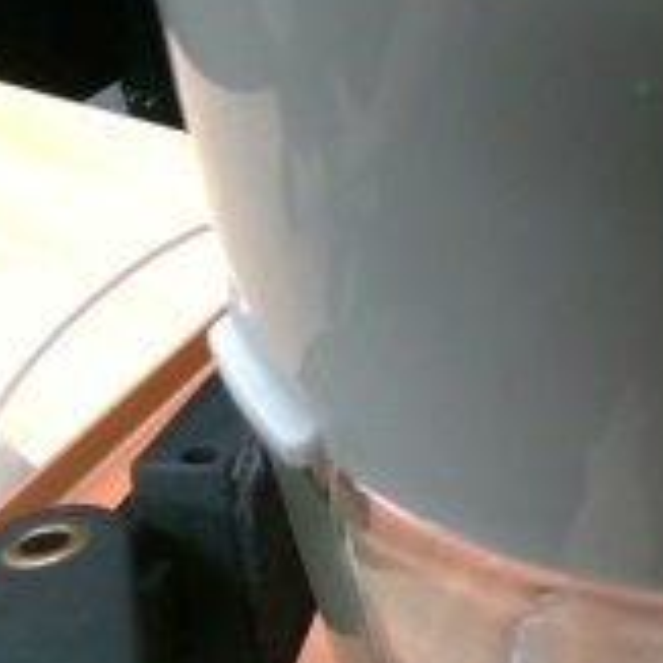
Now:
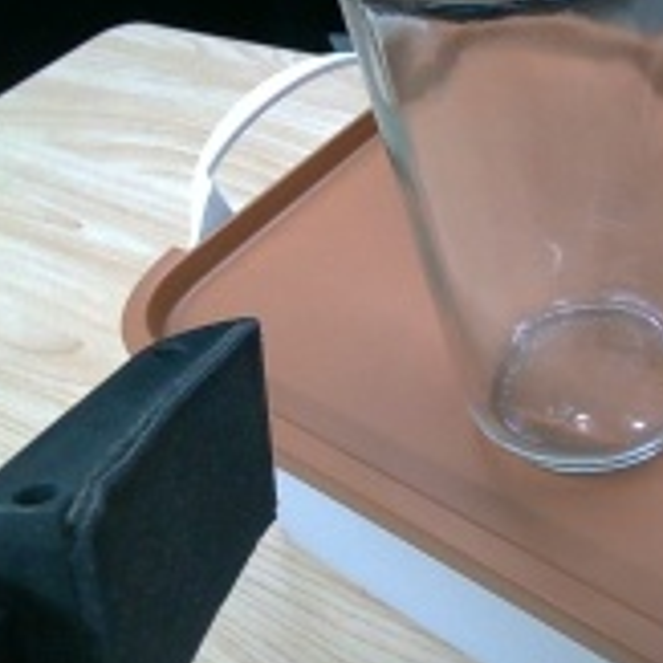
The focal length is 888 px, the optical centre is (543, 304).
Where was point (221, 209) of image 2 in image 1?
[14, 468]
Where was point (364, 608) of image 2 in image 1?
out of view
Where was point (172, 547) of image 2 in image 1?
on the gripper
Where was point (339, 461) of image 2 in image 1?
out of view
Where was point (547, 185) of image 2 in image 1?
out of view
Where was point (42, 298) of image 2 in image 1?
out of view
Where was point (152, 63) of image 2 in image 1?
out of view
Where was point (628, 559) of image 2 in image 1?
out of view
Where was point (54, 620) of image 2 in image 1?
on the gripper
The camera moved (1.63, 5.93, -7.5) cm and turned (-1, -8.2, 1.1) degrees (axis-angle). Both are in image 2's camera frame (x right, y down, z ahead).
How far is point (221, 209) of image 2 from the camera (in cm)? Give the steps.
In image 1: (14, 468)
Lens distortion: small
Without the rotation = (14, 468) rotated by (1, 8.2, -1.1) degrees = (178, 449)
Disparity in y = 449 - 209 = 240 px
Pixels from centre = 449 - 304 = 145 px
Depth = (focal length * move down - pixels from centre * move ahead) / disparity = (888 * 5.93 - 145 * (-7.5)) / 240 = (5265.84 - (-1087.5)) / 240 = 6353.34 / 240 = 26.5 cm
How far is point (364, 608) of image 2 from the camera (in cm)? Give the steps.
In image 1: out of view, so can't triangulate
Estimated depth ~ 27.4 cm
